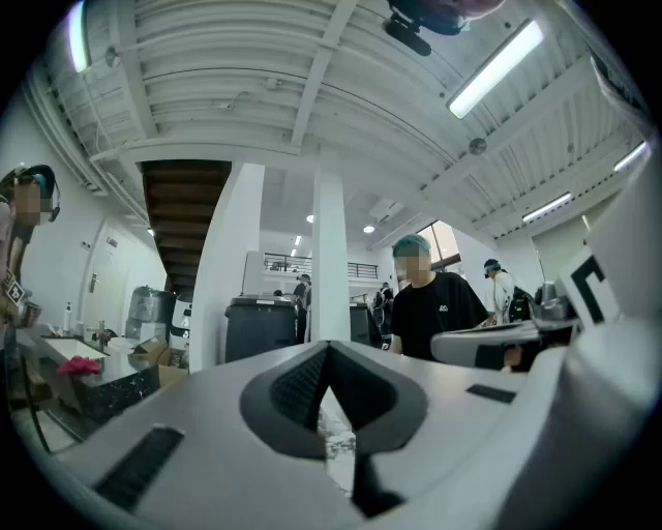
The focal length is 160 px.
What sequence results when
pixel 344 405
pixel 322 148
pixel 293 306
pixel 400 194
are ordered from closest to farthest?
pixel 344 405, pixel 293 306, pixel 322 148, pixel 400 194

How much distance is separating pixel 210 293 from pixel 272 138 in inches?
57.37

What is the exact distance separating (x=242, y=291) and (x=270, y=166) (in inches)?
67.32

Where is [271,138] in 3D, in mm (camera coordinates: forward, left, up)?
(1188, 537, 1189)

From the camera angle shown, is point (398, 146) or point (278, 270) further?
point (278, 270)

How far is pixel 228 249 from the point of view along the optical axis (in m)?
1.300

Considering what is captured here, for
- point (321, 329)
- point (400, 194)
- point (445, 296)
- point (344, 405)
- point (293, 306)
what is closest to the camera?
point (344, 405)

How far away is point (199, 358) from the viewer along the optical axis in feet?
2.438

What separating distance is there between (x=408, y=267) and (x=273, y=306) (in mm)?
958

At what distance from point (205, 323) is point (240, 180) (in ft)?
4.315

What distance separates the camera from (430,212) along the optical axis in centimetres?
212.9

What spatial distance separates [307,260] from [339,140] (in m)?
5.494

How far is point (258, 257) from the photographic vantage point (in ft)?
7.667

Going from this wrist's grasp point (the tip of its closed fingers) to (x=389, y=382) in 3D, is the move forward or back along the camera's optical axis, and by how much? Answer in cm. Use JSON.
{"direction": "back", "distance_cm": 5.5}

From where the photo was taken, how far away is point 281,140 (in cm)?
122.2

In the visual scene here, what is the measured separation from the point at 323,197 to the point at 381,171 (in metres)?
1.008

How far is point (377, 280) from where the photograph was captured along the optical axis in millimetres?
6851

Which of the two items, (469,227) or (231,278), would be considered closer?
(231,278)

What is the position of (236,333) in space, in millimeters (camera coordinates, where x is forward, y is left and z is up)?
(963, 656, -499)

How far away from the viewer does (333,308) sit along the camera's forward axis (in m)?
0.947

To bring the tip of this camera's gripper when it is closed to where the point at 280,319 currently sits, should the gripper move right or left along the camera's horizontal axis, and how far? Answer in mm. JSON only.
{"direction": "left", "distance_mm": 372}

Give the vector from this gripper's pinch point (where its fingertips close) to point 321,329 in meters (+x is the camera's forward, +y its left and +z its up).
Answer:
(0.773, 0.051, -0.338)

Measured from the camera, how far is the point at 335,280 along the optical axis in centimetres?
101.1

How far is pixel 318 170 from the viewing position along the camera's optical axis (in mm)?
1380

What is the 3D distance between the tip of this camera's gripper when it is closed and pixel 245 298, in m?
1.118

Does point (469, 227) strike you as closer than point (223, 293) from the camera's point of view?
No

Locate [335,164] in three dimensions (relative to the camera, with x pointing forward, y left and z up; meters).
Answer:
(1.390, -0.071, 0.992)
